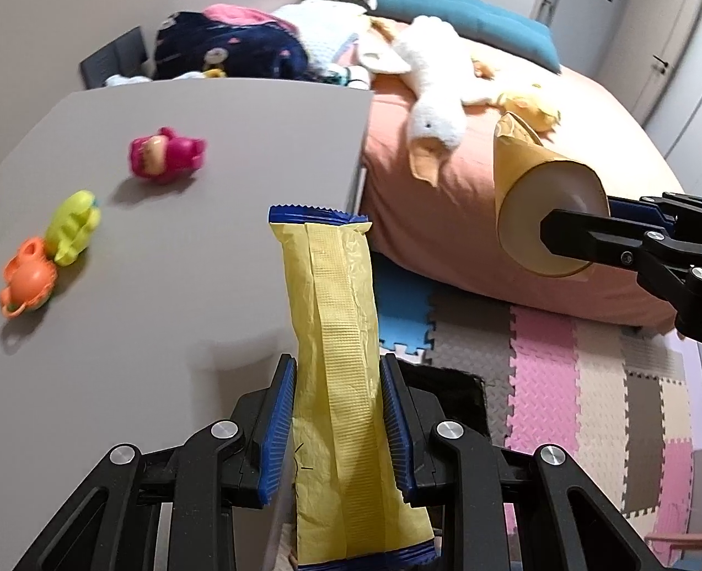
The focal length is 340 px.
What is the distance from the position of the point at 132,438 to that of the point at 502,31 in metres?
2.061

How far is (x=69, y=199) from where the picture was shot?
18.7cm

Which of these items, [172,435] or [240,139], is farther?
[240,139]

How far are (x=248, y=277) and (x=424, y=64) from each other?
2.981ft

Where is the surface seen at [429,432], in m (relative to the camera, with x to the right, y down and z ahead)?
(0.020, 0.037, 0.079)

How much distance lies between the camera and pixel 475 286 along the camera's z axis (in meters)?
1.018

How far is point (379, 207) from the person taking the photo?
2.742ft

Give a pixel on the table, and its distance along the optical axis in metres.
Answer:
[118, 292], 0.188 metres

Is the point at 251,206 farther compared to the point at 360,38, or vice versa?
the point at 360,38

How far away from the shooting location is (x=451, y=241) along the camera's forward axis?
2.913ft

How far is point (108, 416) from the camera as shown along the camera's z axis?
0.484 ft

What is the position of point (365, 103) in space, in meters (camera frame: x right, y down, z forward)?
(0.016, -0.193, 0.326)

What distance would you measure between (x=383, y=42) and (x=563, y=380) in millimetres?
1449

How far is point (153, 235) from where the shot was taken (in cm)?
21.3

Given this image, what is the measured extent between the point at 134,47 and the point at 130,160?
1.628ft

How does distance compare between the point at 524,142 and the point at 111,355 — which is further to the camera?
the point at 111,355

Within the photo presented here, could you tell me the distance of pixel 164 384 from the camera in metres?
0.164

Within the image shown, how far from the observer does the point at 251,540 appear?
0.128m
